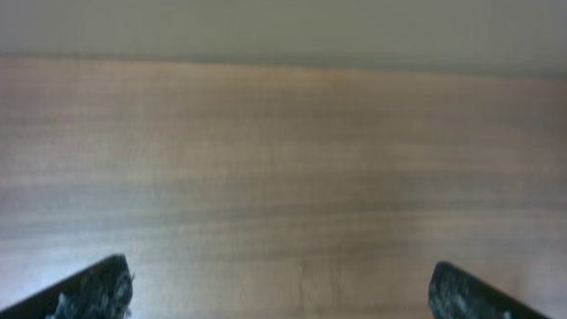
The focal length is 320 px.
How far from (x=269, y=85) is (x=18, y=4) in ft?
1.056

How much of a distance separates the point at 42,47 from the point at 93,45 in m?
0.071

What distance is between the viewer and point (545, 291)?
0.308m

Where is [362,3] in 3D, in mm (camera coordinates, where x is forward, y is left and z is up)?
(406, -103, 201)

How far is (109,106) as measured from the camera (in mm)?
396

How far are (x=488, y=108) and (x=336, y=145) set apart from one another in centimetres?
24.8

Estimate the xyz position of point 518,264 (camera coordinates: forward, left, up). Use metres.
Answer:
(0.321, -0.244, -0.109)

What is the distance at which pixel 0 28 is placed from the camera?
0.408m

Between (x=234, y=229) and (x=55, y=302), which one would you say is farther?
(x=234, y=229)

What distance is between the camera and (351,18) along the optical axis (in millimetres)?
424

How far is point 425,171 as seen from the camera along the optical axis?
0.379 meters

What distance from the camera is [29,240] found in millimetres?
294

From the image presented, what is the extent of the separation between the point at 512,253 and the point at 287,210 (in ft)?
0.798

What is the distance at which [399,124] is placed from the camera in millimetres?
420

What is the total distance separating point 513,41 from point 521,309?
0.537 m

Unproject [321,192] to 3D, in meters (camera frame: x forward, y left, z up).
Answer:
(0.350, -0.042, -0.037)

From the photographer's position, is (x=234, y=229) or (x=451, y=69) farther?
(x=451, y=69)

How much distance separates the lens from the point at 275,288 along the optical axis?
28.8cm

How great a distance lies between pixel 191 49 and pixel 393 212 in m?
0.348

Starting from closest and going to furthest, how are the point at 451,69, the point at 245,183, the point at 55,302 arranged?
1. the point at 55,302
2. the point at 245,183
3. the point at 451,69

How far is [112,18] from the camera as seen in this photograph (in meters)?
0.406

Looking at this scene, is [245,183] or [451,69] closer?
[245,183]

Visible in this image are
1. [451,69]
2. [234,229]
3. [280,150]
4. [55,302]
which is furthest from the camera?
[451,69]
